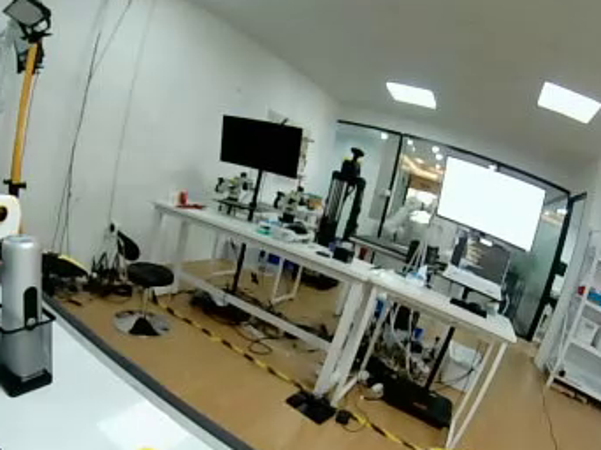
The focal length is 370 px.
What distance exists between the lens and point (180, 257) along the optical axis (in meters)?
2.845

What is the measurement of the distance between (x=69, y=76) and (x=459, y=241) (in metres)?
2.749

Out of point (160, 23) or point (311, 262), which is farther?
point (160, 23)

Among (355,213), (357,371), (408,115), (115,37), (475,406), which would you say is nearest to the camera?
(475,406)

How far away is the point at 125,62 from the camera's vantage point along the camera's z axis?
99.00 inches

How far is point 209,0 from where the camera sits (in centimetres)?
293.5

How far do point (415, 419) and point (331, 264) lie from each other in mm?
1089

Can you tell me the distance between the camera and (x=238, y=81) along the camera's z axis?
3.778 metres

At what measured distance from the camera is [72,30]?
2.029m

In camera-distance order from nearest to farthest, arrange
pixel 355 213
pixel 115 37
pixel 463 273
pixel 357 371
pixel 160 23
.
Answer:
1. pixel 463 273
2. pixel 357 371
3. pixel 115 37
4. pixel 160 23
5. pixel 355 213

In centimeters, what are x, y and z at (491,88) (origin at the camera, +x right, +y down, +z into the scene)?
(212.6, -153.2, 346.7)

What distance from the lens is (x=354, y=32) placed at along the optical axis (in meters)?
3.244

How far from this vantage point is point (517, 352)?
12.621 ft

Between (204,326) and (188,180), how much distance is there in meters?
1.605

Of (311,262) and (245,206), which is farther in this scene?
(245,206)

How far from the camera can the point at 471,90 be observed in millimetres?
3733

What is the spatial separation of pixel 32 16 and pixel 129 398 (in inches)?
69.27

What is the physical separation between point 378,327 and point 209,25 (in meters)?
3.059

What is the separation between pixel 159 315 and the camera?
2.343m

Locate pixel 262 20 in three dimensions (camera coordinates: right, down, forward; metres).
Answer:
(-0.249, -2.064, 3.312)

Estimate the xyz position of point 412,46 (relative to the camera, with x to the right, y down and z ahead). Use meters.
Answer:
(1.153, -1.736, 3.198)

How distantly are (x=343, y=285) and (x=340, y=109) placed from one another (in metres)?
3.410

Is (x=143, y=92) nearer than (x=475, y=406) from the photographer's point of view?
No
